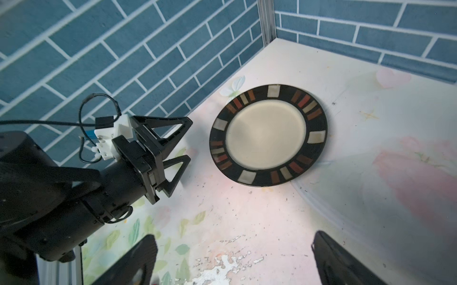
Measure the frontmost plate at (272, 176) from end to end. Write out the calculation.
Real size ~ 21.9 cm
Endpoints: (212, 157), (324, 113)
Apparent size = sqrt((324 - 212)**2 + (157 - 113)**2) = 120 px
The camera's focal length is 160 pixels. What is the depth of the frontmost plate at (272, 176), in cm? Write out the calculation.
Depth = focal length * real size / apparent size = 160 * 21.9 / 120 = 29.2 cm
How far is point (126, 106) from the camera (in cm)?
39.3
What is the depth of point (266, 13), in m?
0.464
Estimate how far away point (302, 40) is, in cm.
46.6
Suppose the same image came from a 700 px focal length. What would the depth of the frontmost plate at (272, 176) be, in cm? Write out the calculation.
Depth = focal length * real size / apparent size = 700 * 21.9 / 120 = 127.7 cm
